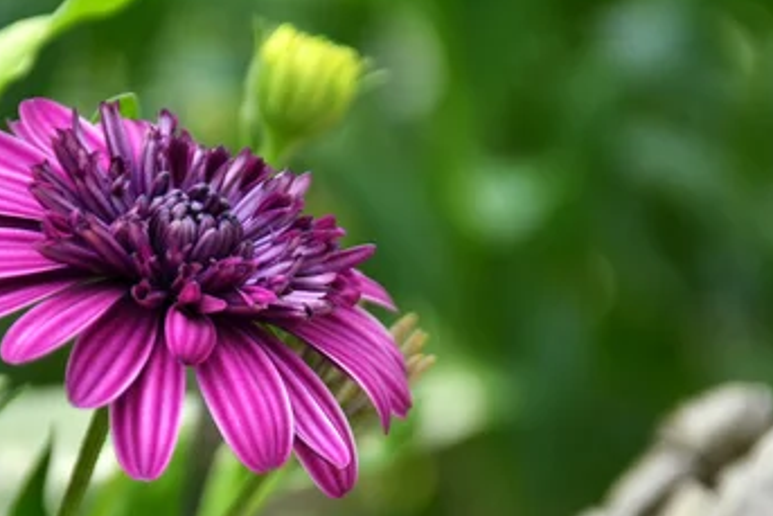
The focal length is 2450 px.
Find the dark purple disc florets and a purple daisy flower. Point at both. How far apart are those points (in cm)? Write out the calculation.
Dark purple disc florets: at (190, 221), depth ≈ 25.3 cm
Purple daisy flower: at (152, 280), depth ≈ 25.1 cm
Difference across the image ≈ 0.7 cm
Depth difference = 25.3 - 25.1 = 0.2 cm
Total distance = √(difference across the image² + depth difference²) = √(0.7² + 0.2²) = 0.7 cm
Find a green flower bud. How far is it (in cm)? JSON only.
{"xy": [300, 86], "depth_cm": 29.2}
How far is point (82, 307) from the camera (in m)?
0.25
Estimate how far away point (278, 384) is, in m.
0.25
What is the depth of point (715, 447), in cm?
37.2
